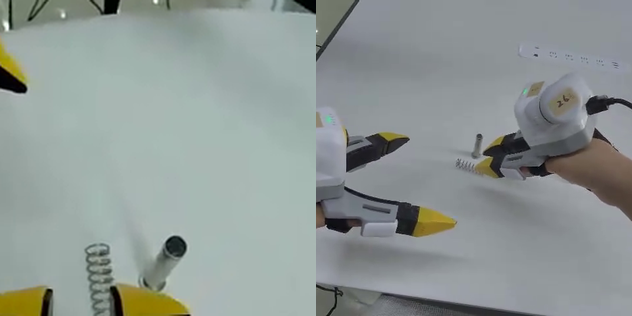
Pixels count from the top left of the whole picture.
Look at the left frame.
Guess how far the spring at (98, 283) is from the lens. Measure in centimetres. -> 17 centimetres
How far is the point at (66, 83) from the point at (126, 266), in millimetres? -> 202 millimetres
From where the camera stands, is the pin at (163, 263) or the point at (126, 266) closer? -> the pin at (163, 263)
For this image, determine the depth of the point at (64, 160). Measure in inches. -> 9 inches
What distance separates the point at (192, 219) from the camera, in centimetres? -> 22 centimetres
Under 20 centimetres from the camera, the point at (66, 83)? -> no
